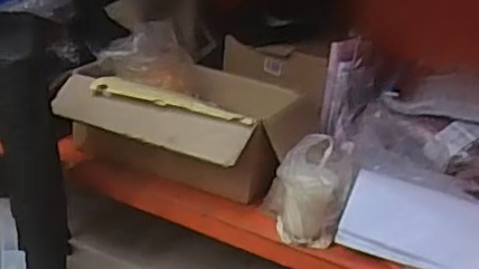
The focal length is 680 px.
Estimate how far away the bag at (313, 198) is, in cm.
113.4
